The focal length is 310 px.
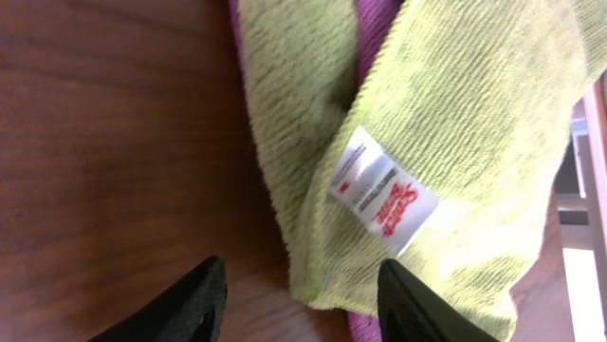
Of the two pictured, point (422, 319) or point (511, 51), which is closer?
point (422, 319)

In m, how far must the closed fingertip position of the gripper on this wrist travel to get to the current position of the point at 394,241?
0.032

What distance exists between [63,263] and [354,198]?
3.77 inches

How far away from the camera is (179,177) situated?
0.401 feet

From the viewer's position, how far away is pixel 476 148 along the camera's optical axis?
10.3 centimetres

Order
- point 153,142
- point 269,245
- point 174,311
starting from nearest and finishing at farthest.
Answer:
point 174,311 < point 153,142 < point 269,245

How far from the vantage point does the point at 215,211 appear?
0.426 feet

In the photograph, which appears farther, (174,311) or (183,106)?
(183,106)

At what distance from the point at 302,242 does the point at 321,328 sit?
0.084 meters

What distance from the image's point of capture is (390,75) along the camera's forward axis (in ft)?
0.317

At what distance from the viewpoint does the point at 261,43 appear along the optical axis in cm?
9.7

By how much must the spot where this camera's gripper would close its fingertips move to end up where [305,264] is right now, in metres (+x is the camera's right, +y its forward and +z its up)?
(0.002, 0.002, 0.005)

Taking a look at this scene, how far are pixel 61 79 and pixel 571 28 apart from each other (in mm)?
201

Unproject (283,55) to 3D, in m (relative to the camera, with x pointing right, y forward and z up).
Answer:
(-0.006, 0.099, 0.037)

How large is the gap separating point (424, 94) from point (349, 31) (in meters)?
0.033

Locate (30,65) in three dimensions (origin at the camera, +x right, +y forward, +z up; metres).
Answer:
(-0.087, 0.098, 0.033)

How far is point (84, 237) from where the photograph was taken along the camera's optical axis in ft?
0.334

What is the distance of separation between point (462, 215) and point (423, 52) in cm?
6.0

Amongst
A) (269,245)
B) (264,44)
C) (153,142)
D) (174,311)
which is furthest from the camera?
(269,245)

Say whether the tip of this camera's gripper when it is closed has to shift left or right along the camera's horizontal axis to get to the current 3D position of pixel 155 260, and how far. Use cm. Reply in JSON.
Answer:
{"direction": "left", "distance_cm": 5.4}

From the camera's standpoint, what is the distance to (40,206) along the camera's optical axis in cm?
9.6

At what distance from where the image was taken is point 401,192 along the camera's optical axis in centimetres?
9.6

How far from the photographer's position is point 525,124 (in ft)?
0.360

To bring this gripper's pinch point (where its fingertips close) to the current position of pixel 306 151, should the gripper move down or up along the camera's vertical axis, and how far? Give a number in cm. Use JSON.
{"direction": "up", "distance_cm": 4.1}

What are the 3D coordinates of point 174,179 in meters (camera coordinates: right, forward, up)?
(-0.050, 0.121, -0.004)

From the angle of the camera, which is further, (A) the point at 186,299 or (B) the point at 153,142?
(B) the point at 153,142
